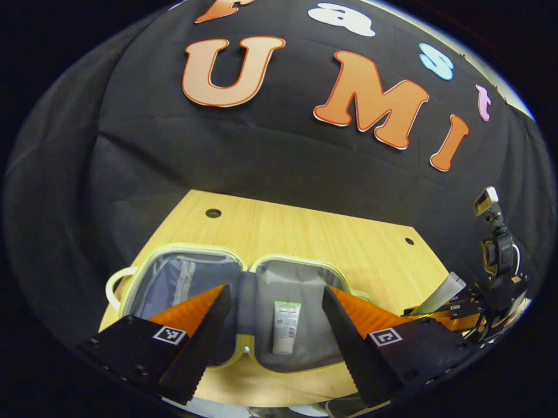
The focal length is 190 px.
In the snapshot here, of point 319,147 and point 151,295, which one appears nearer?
point 151,295

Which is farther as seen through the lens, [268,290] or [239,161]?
[239,161]

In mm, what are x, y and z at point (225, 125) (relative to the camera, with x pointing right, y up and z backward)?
(-171, 309, -529)

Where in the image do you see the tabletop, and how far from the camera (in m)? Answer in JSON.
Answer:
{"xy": [314, 231], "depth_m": 0.679}

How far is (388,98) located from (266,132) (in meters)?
0.429

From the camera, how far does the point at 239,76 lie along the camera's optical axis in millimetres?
401

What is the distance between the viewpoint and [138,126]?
1.528 ft

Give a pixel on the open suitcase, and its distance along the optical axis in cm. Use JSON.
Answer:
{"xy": [181, 251], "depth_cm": 38.5}

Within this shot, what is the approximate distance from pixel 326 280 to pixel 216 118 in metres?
0.641

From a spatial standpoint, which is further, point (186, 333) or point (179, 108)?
point (179, 108)

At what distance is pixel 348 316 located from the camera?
0.096 meters

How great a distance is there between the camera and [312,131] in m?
0.539

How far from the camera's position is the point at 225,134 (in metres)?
0.555

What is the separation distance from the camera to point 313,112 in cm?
49.1

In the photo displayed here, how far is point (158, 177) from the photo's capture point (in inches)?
25.50

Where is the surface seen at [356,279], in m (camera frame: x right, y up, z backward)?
(0.236, -0.244, -0.495)

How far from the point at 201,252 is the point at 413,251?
847 mm

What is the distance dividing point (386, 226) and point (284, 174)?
0.589 metres

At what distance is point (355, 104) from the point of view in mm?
455
